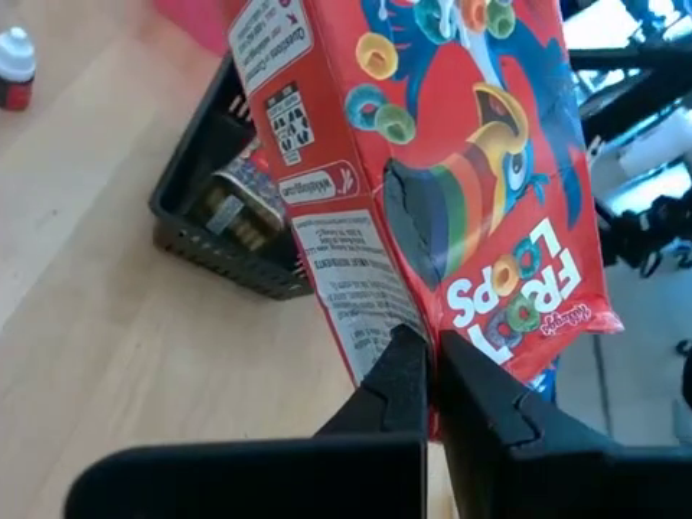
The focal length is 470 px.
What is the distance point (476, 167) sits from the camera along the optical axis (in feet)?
0.389

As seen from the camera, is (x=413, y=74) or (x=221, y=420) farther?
(x=221, y=420)

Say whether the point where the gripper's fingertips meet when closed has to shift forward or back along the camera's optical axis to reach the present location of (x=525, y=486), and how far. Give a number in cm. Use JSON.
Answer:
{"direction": "back", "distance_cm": 5.7}

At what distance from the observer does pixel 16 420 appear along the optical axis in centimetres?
21.1

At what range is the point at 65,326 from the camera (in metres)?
0.237

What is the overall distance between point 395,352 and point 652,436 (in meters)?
2.793

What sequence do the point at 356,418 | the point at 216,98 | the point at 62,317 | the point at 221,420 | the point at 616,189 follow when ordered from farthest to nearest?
the point at 616,189 > the point at 216,98 > the point at 221,420 > the point at 62,317 > the point at 356,418

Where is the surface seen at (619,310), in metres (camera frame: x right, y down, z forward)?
(1.623, 0.303, 2.623)

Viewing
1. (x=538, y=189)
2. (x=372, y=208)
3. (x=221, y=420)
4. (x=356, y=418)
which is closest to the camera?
(x=356, y=418)

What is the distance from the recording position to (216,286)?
0.294 m

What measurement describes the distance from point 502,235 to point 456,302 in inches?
0.94

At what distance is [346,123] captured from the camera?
99mm

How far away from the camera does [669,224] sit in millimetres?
665

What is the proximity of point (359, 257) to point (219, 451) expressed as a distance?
0.074 meters

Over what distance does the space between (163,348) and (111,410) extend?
0.128 feet

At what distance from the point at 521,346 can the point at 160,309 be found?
0.206 meters

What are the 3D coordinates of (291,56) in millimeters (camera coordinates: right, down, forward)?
(-11, -44, 102)

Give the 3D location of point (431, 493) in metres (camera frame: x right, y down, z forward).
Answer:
(0.060, 0.164, 0.319)

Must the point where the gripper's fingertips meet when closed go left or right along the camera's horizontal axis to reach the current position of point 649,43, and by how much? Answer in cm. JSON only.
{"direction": "right", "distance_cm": 31.7}

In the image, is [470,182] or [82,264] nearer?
[470,182]

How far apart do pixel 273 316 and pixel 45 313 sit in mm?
121

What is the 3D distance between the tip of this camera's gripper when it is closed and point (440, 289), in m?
0.014

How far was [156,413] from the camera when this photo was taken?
0.800 feet

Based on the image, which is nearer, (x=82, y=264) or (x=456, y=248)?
(x=456, y=248)

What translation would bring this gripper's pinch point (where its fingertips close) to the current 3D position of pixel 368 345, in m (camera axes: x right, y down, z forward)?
(-0.014, 0.001, 0.009)

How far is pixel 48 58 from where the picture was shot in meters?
0.293

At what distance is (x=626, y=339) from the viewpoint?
98.77 inches
